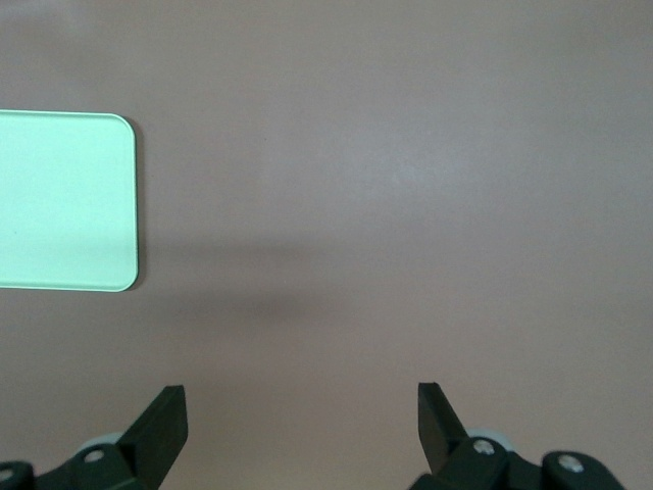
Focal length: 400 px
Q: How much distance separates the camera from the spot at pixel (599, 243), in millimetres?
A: 593 mm.
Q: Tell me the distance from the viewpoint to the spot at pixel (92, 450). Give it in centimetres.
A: 10.5 cm.
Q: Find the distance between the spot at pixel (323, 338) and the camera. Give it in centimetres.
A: 61.8 cm.
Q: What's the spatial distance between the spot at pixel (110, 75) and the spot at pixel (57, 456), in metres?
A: 0.620 m.
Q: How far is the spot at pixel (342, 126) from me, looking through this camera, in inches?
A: 22.8 in.
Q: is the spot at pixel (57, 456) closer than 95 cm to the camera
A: Yes.
